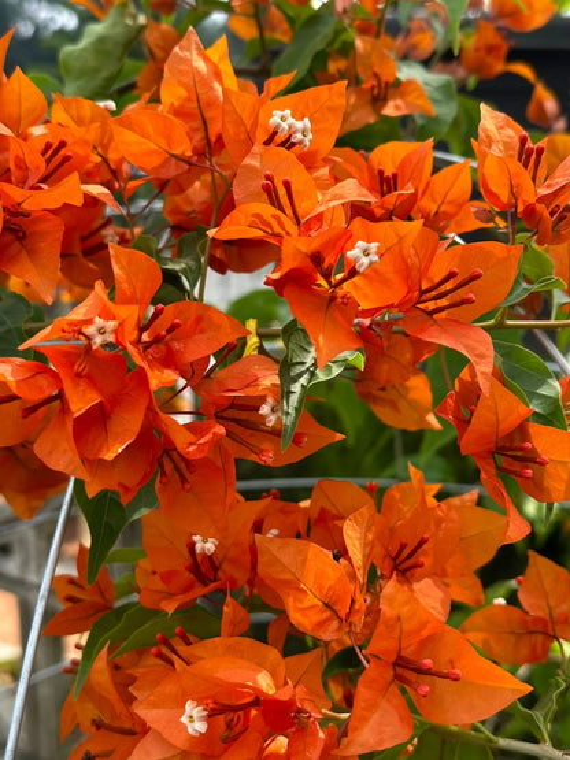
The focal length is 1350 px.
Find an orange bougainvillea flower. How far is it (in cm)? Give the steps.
Pixel: (139, 332)
Endpoints: (76, 307), (243, 334)
Apparent size = sqrt((243 - 76)^2 + (334 - 307)^2) = 169 px
Physical size ≈ 6.3 cm
Distance = focal length * physical size / apparent size = 1350 * 6.3 / 169 = 50.3 cm
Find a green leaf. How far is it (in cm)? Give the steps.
Pixel: (295, 377)
Endpoints: (284, 449), (299, 323)
Apparent size = sqrt((299 - 284)^2 + (449 - 323)^2) = 127 px
Physical size ≈ 4.6 cm
Distance = focal length * physical size / apparent size = 1350 * 4.6 / 127 = 48.9 cm
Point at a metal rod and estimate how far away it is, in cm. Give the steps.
Pixel: (37, 626)
Endpoints: (7, 757), (70, 478)
Apparent size = sqrt((70 - 7)^2 + (757 - 478)^2) = 286 px
Physical size ≈ 11.4 cm
Distance = focal length * physical size / apparent size = 1350 * 11.4 / 286 = 53.8 cm
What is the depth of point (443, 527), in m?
0.571
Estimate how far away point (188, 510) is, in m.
0.522
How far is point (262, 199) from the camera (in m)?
0.512
